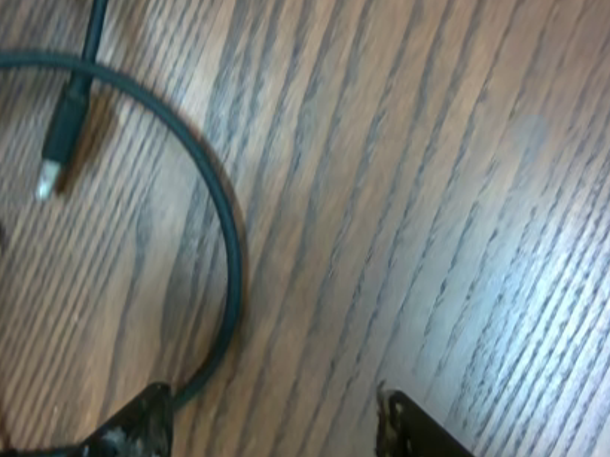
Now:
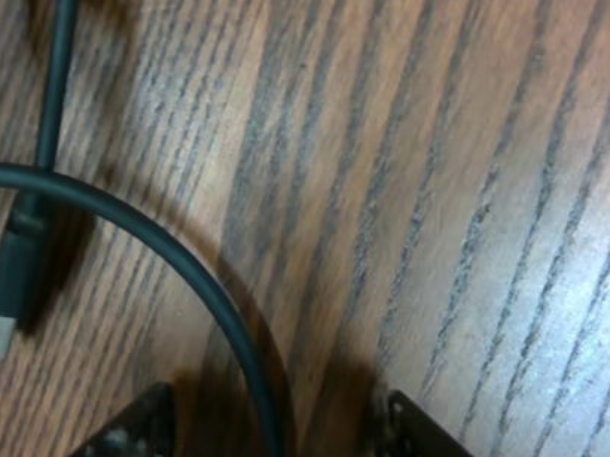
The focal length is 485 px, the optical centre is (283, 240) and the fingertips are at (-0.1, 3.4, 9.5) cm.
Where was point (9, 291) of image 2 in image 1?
[61, 142]
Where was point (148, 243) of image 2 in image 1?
[158, 114]
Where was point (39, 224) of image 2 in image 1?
[82, 99]
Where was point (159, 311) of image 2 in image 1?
[157, 178]
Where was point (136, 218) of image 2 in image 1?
[148, 99]
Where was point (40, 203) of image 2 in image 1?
[85, 83]
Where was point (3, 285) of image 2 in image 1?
[57, 137]
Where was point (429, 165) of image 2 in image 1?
[345, 81]
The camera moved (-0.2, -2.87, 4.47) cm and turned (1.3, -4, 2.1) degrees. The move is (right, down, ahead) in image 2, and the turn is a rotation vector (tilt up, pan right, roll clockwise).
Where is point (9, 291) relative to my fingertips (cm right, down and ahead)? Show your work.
In image 1: (61, 142)
Lens distortion: small
Corrected for the turn = (61, 142) rotated by (-1.3, 4, -2.1) degrees = (98, 163)
Disparity in y = 163 − 291 = -128 px
Pixels from centre = 163 − 240 = -77 px
Depth = (focal length × move down − pixels from centre × move ahead) / disparity = (485 × (-2.87) − (-77) × 4.47) / (-128) = (-1391.95 − (-344.19)) / (-128) = -1047.76 / (-128) = 8.2 cm
Right of the camera = (x − centre x) × depth / focal length = (9 − 283) × 8.2 / 485 = -4.6 cm
Down from the camera = (y − centre y) × depth / focal length = (291 − 240) × 8.2 / 485 = 0.9 cm
From the fingertips = (right, down, depth) − fingertips = (-4.6, 0.9, 8.2) − (-0.1, 3.4, 9.5) = (-4.5, -2.5, -1.3) cm
Would closing now pinch that exact spot? no
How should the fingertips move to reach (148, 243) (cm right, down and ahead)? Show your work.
In image 1: (158, 114)
Lens distortion: small
Corrected for the turn = (158, 114) rotated by (-1.3, 4, -2.1) degrees = (190, 131)
Disparity in y = 131 − 243 = -112 px
Pixels from centre = 131 − 240 = -109 px
Depth = (focal length × move down − pixels from centre × move ahead) / disparity = (485 × (-2.87) − (-109) × 4.47) / (-112) = (-1391.95 − (-487.23)) / (-112) = -904.72 / (-112) = 8.1 cm
Right of the camera = (x − centre x) × depth / focal length = (148 − 283) × 8.1 / 485 = -2.3 cm
Down from the camera = (y − centre y) × depth / focal length = (243 − 240) × 8.1 / 485 = 0.1 cm
From the fingertips = (right, down, depth) − fingertips = (-2.3, 0.1, 8.1) − (-0.1, 3.4, 9.5) = (-2.2, -3.3, -1.4) cm
Would closing now pinch that exact spot? no
